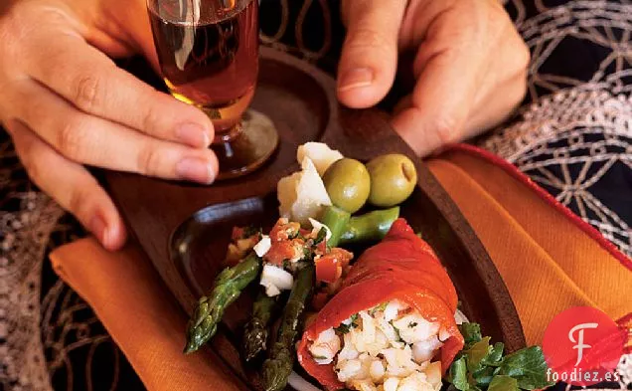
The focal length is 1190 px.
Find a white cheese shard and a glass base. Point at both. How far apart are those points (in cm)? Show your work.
White cheese shard: at (302, 194), depth: about 54.4 cm
Glass base: at (245, 145), depth: about 62.0 cm
Gap in the image plane: about 4.0 cm
Depth gap = 62.0 - 54.4 = 7.6 cm
Straight-line distance = sqrt(gap in the image plane^2 + depth gap^2) = sqrt(4.0^2 + 7.6^2) = 8.6 cm
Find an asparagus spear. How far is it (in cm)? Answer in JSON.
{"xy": [220, 300], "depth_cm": 51.0}
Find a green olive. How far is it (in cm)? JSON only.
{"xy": [347, 184], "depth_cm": 55.1}
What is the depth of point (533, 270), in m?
0.544
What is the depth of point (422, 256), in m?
0.505
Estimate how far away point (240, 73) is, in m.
0.572
